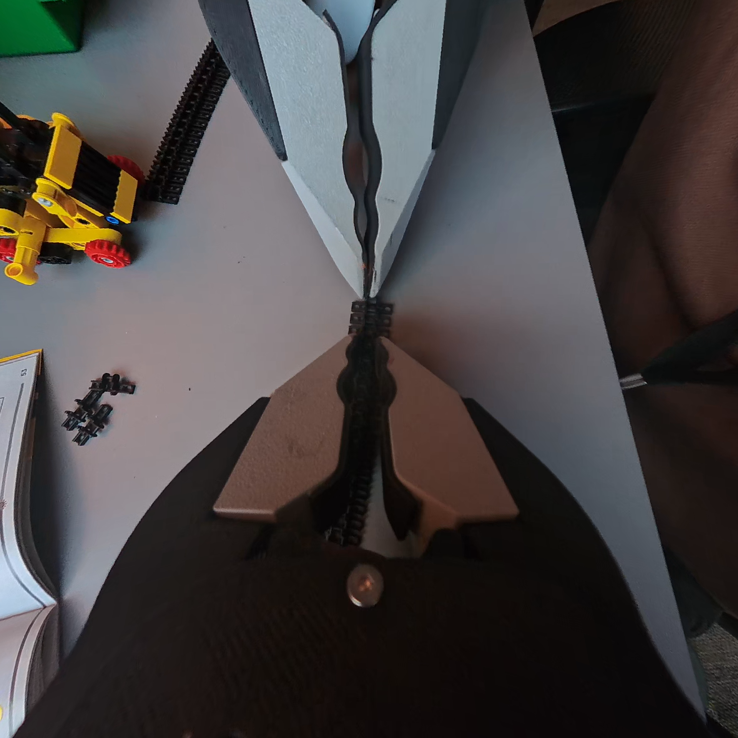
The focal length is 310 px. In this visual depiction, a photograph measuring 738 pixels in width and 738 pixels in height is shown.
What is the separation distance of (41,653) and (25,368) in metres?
0.12

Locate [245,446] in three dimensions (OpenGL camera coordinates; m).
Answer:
(-0.031, -0.020, -0.079)

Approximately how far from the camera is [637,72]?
237 mm

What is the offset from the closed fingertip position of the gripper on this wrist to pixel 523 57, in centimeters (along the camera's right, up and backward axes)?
(9.5, 17.6, -3.7)

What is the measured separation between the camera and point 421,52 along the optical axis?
0.10m

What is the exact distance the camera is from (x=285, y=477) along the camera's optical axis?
0.07 m

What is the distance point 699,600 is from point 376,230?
0.39m

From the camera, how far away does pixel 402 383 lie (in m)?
0.10

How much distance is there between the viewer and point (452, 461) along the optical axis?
0.07 meters

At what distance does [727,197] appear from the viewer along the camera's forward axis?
141 mm

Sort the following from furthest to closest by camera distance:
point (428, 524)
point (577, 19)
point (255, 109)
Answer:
point (577, 19) → point (255, 109) → point (428, 524)

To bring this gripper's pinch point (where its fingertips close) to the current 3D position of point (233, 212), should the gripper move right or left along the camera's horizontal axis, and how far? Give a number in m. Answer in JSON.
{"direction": "left", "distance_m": 0.075}

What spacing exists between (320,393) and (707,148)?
0.698 feet

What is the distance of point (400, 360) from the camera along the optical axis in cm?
11.3

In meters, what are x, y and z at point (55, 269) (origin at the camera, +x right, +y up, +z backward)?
(-0.169, 0.054, -0.167)

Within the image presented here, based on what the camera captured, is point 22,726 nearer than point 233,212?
Yes

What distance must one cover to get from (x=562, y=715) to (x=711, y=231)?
8.17 inches

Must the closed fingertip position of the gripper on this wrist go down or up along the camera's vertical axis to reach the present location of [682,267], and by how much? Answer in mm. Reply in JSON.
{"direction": "up", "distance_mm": 38}

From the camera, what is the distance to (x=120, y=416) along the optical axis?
5.98 inches

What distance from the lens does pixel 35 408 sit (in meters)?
0.15

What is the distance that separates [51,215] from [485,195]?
22.7 cm

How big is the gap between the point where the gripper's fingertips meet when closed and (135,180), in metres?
0.14

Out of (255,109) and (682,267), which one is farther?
(682,267)

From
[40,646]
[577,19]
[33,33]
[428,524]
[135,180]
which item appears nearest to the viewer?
[428,524]

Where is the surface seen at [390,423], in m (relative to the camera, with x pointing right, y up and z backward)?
(0.006, -0.015, -0.087)

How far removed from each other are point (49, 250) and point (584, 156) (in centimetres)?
40.6

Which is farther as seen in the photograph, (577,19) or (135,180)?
(577,19)
